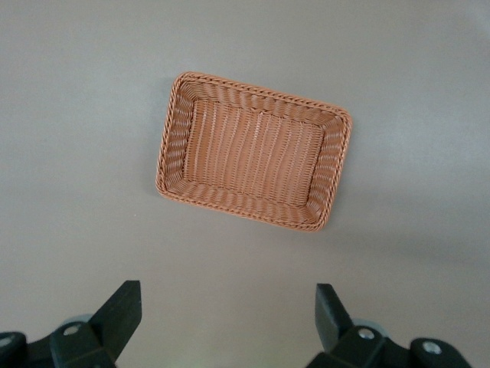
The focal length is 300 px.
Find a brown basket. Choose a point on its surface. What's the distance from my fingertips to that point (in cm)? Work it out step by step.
Where the fingertips would meet: at (228, 299), depth ≈ 16.4 cm
Brown basket: at (249, 151), depth ≈ 61.8 cm
Ahead = object depth - fingertip depth = 61.8 - 16.4 = 45.4 cm
Right of the fingertips ≈ 1.4 cm
Down from the fingertips ≈ -13.7 cm
Distance = sqrt(ahead^2 + right^2 + down^2) = sqrt(45.4^2 + 1.4^2 + (-13.7)^2) = 47.4 cm
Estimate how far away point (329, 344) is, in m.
0.120
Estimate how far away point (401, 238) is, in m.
0.642
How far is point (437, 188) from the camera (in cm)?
62.4
